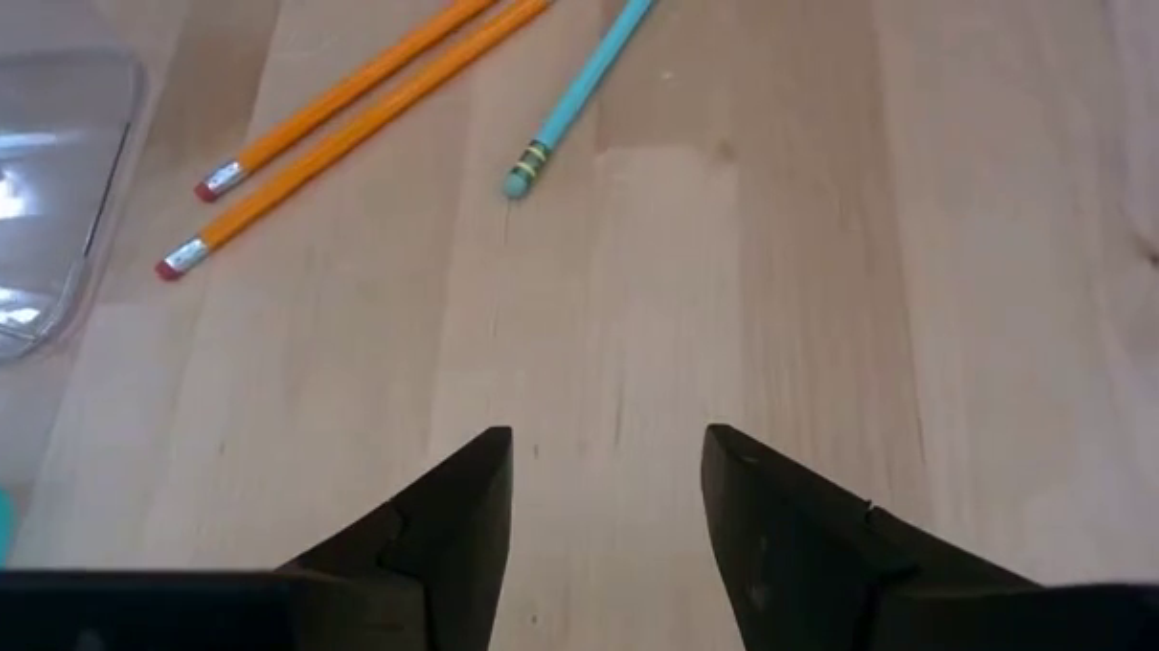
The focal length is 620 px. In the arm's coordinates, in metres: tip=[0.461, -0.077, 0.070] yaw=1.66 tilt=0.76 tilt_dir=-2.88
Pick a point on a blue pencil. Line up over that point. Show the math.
Blue pencil: at (522, 175)
Spot straight below the gripper: (629, 513)
Offset right in the picture ~ -0.030 m
Offset up in the picture ~ 0.110 m
Picture right, in the arm's axes = (cos(yaw), sin(yaw)) = (cos(1.66), sin(1.66)) = (-0.089, 0.996)
Picture up, in the arm's axes = (-sin(yaw), cos(yaw)) = (-0.996, -0.089)
Move = offset right * picture right + offset up * picture up = -0.030 * (-0.089, 0.996) + 0.110 * (-0.996, -0.089) = (-0.107, -0.040) m
New position = tip + move = (0.461, -0.077) + (-0.107, -0.040) = (0.354, -0.117) m
Distance to move = sqrt((-0.107)**2 + (-0.040)**2) = 0.114 m
Lined up already (within 0.02 m)? 0.114 >= 0.02, so no
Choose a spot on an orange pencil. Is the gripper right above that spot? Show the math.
Orange pencil: at (340, 142)
Spot straight below the gripper: (629, 513)
Offset right in the picture ~ -0.100 m
Offset up in the picture ~ 0.133 m
Picture right, in the arm's axes = (cos(yaw), sin(yaw)) = (cos(1.66), sin(1.66)) = (-0.089, 0.996)
Picture up, in the arm's axes = (-sin(yaw), cos(yaw)) = (-0.996, -0.089)
Move = offset right * picture right + offset up * picture up = -0.100 * (-0.089, 0.996) + 0.133 * (-0.996, -0.089) = (-0.124, -0.111) m
New position = tip + move = (0.461, -0.077) + (-0.124, -0.111) = (0.337, -0.188) m
Distance to move = sqrt((-0.124)**2 + (-0.111)**2) = 0.166 m
Lined up (within 0.02 m)? 0.166 >= 0.02, so no
